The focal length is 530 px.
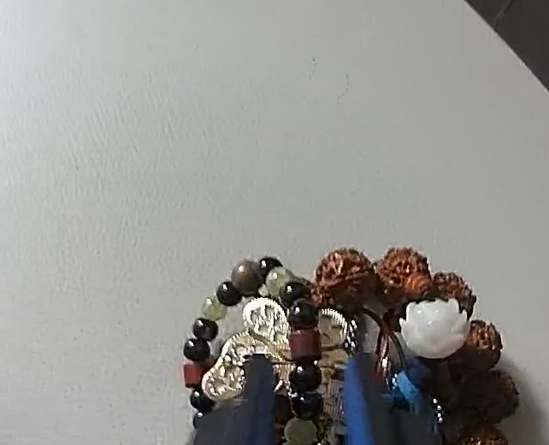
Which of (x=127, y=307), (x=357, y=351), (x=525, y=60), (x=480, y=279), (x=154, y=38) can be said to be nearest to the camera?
(x=357, y=351)

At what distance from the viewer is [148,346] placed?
0.158 m

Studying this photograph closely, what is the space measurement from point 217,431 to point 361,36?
192 mm

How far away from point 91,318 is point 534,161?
0.190 meters

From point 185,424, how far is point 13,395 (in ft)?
0.181

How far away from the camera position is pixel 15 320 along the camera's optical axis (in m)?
0.153

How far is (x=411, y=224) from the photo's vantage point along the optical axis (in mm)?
190

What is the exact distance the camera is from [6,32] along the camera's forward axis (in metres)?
0.204

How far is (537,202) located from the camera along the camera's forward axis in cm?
20.3

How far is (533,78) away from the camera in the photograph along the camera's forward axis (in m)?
0.236

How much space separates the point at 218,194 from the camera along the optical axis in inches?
7.27

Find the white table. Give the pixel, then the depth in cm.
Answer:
[47, 153], 18.1 cm

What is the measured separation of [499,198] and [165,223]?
0.431 ft

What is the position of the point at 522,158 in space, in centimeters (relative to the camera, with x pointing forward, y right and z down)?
(21.2, 10.8, -2.9)

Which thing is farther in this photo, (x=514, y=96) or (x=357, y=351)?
(x=514, y=96)

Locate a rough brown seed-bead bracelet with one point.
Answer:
(440, 324)

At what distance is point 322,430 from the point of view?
124 mm

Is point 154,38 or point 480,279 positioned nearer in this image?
point 480,279

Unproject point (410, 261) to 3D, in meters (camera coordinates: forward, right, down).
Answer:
(0.151, 0.040, 0.012)
